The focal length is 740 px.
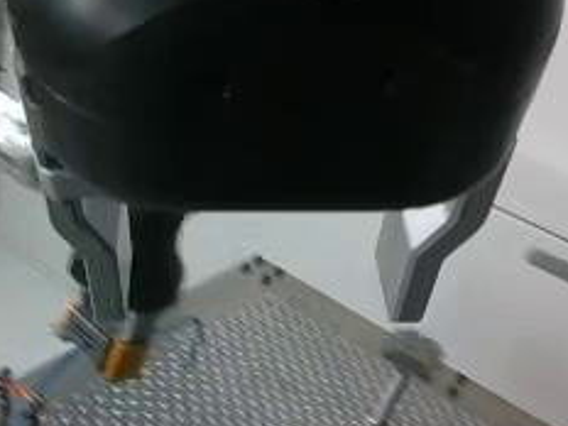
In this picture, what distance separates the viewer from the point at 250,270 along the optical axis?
88.3 centimetres

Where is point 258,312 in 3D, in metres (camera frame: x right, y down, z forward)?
(-0.028, 0.109, 0.812)

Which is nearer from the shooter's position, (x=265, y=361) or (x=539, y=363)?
(x=265, y=361)

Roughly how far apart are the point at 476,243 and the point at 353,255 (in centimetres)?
22.1

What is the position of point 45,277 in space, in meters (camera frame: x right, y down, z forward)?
(-0.617, 0.166, 1.869)

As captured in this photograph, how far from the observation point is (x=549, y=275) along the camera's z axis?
1213 mm

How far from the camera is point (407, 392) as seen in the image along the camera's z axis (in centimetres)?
76.7

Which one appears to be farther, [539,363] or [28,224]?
[28,224]

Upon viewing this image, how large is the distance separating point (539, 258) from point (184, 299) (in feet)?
2.158

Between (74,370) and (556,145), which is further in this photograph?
(556,145)

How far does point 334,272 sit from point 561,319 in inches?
15.54

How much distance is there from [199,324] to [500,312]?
2.262 ft

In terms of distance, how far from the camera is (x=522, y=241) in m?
1.222

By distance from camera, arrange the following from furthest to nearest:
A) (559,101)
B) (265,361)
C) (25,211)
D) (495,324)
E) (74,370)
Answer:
(25,211) → (495,324) → (559,101) → (265,361) → (74,370)

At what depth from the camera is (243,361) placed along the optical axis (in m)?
0.729

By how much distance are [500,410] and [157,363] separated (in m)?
0.362

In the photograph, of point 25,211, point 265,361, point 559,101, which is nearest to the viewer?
point 265,361

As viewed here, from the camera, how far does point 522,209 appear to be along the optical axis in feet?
4.020

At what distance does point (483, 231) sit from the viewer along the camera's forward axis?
125.0 centimetres

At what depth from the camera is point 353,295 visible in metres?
1.402

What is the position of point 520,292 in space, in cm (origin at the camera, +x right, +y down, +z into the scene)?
(37.7, 12.9, 124.2)

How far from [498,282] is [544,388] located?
189 millimetres

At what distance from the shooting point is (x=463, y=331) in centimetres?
131.2
